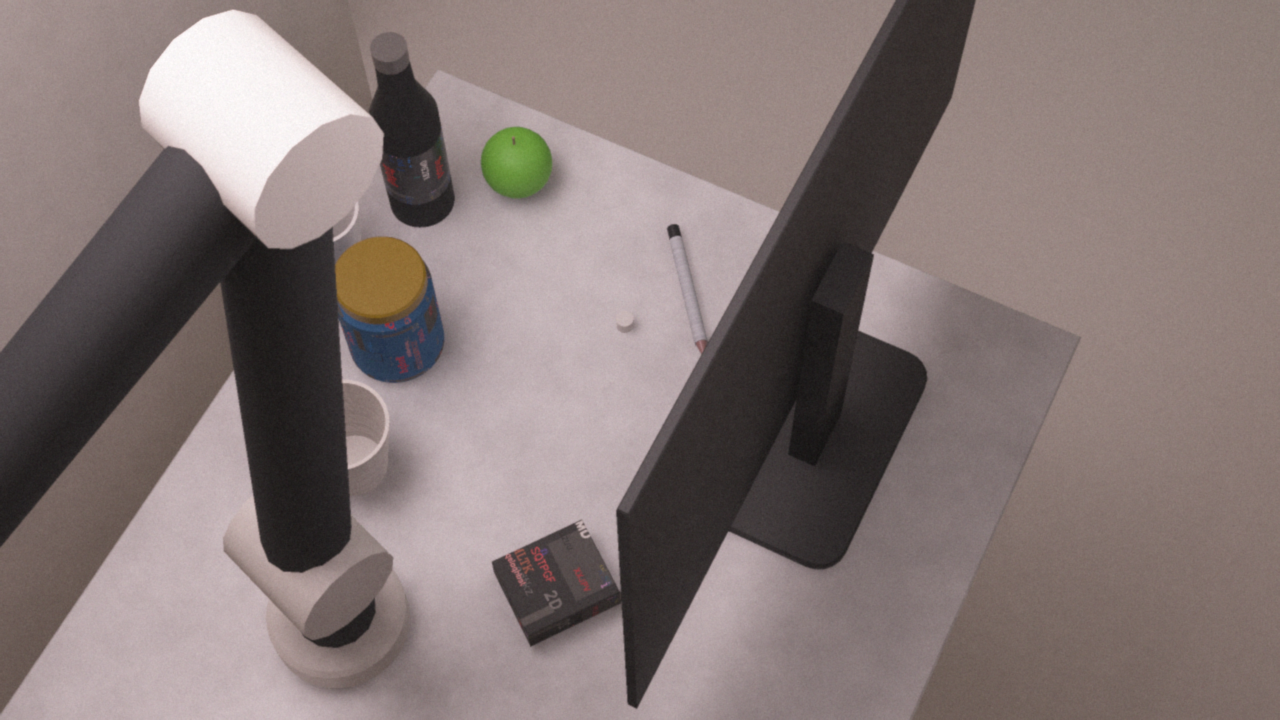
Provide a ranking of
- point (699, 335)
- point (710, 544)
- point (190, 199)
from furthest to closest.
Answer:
point (699, 335)
point (710, 544)
point (190, 199)

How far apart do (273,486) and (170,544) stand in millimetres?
360

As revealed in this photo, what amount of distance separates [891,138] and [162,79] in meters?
0.602

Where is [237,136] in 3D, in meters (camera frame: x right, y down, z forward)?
(-0.199, -0.111, 0.888)

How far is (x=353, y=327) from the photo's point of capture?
1.483 metres

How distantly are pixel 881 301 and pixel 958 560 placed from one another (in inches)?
9.86

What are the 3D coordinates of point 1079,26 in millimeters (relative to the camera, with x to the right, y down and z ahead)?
(649, -493, 2648)

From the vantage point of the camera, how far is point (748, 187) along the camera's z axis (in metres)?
2.527

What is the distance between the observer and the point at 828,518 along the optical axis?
4.905 feet

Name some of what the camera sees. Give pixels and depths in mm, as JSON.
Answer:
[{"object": "box", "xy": [556, 582], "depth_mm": 1452}, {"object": "cap", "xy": [624, 321], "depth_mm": 1579}]

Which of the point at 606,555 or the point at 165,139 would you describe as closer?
the point at 165,139

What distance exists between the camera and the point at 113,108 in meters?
1.416

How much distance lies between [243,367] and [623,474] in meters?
0.511

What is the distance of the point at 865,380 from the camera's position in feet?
5.095

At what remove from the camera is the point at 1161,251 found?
247.2cm

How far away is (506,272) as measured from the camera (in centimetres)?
161.7

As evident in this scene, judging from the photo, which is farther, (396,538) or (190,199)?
(396,538)

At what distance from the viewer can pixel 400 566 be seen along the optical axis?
149.0 centimetres
